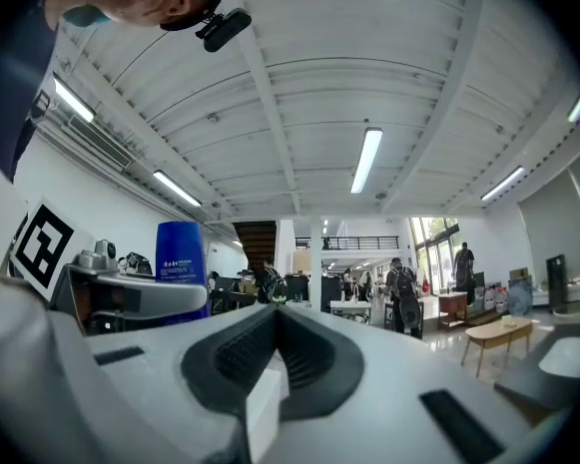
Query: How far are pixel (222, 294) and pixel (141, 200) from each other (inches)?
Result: 106.2 in.
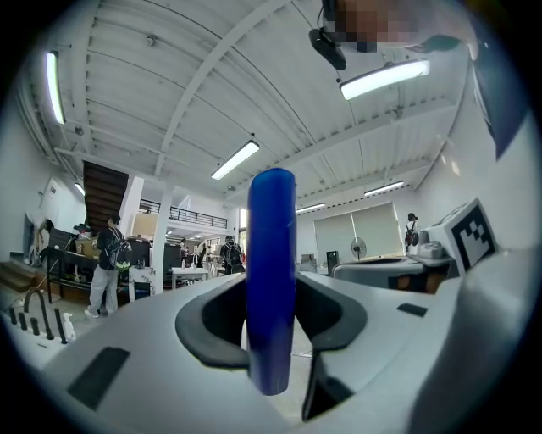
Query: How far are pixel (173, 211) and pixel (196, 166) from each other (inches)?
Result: 250.6 in.
